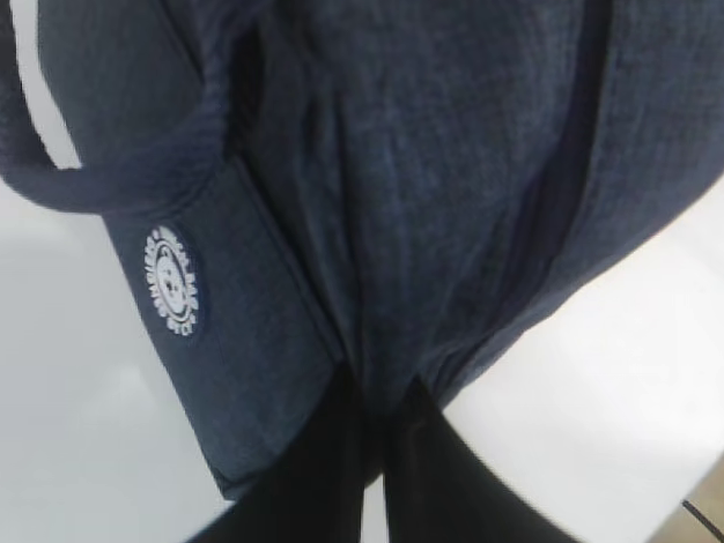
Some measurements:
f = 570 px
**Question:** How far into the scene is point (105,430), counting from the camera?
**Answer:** In camera coordinates, point (105,430) has a depth of 23.5 centimeters.

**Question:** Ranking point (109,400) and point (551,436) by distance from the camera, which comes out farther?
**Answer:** Of point (109,400) and point (551,436), the more distant from the viewpoint is point (551,436).

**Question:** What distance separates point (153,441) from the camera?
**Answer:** Relative to the camera, point (153,441) sits at a depth of 23.8 centimeters.

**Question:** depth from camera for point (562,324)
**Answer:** Along the camera's viewing axis, point (562,324) is 29.4 centimeters out.

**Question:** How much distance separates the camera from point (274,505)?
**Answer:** Point (274,505) appears at a camera distance of 7.1 centimeters.

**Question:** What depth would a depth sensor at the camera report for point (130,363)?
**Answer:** The z-distance from the camera to point (130,363) is 24.4 centimeters.

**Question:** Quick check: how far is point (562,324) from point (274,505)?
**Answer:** The distance of point (562,324) from point (274,505) is about 25.0 centimeters.

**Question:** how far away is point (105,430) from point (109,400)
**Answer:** In the real scene, point (109,400) and point (105,430) are separated by 1.2 centimeters, point to point.

